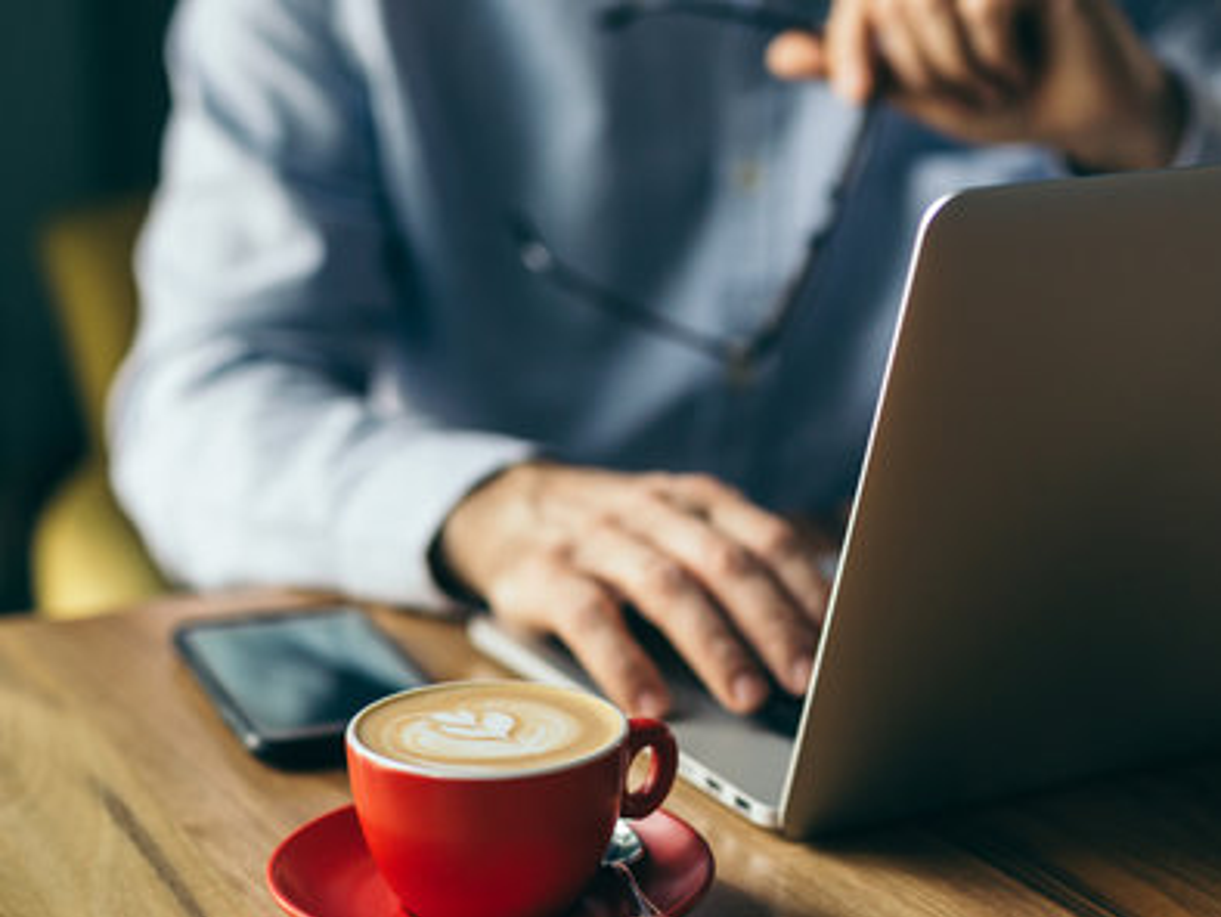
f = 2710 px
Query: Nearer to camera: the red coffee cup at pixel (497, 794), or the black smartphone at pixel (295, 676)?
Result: red coffee cup
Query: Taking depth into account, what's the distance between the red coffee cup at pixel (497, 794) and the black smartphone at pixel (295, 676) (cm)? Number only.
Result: 27.5
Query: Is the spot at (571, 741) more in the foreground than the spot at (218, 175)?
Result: yes
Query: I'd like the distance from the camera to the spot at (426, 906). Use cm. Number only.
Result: 90.9
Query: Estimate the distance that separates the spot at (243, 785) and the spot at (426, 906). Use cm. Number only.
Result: 16.2
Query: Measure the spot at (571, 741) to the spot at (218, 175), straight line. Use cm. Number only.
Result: 69.1
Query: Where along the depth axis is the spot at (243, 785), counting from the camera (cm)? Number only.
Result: 104.1
